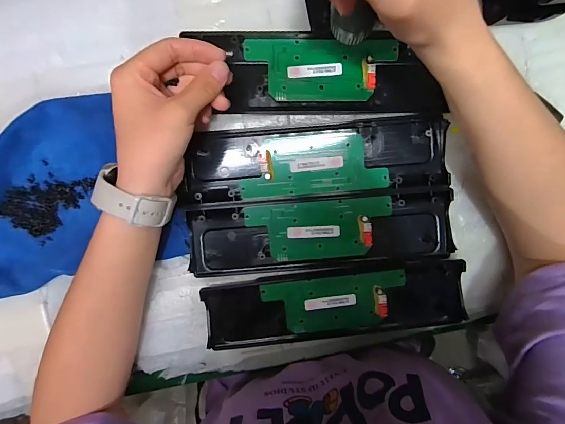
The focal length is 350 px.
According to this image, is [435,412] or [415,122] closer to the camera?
[435,412]

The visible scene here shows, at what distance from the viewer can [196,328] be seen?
35.6cm

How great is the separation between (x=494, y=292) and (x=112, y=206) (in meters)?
0.352

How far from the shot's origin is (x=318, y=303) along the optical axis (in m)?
0.334

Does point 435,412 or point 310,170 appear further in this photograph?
point 310,170

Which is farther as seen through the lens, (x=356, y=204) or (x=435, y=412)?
(x=356, y=204)

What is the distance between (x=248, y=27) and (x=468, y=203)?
266 mm

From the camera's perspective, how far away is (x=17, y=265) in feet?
1.151

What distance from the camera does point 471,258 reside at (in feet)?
1.096

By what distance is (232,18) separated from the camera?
32.7 cm

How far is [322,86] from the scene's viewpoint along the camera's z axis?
319 mm

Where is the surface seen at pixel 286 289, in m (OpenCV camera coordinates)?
(0.004, 0.074, 0.333)

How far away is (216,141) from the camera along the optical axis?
33.8 cm

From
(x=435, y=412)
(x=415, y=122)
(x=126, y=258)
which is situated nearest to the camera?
(x=435, y=412)

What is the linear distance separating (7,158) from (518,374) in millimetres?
463

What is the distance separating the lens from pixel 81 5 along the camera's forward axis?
332mm

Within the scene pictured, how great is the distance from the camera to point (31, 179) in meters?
0.346

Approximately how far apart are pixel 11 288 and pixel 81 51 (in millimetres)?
233

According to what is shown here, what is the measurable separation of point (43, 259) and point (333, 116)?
0.308m

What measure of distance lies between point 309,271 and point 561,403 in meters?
0.207

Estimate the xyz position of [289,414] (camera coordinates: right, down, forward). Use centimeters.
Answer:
(0.7, 16.2, 28.1)

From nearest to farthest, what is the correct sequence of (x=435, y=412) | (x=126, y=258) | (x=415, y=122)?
(x=435, y=412), (x=126, y=258), (x=415, y=122)

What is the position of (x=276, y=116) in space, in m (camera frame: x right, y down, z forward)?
(-0.005, -0.091, 0.336)
